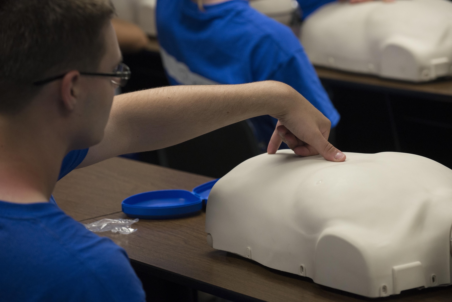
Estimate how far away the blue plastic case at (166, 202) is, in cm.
231.8
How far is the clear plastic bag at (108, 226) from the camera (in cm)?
225.0
